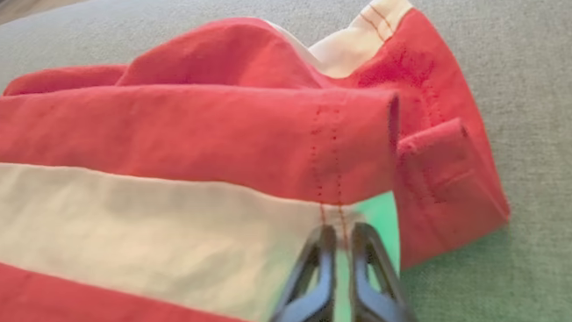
**depth from camera for pixel (137, 283)
(a) 19.0cm
(b) 13.0cm**
(b) 13.0cm

**Give me the range from the camera to pixel (39, 146).
(a) 36.3cm
(b) 16.7cm
(c) 78.8cm
(d) 170.9cm**
(b) 16.7cm

**Judging from the image, how far is pixel (39, 146) from pixel (558, 161)?
(a) 18.1cm
(b) 36.6cm**
(a) 18.1cm

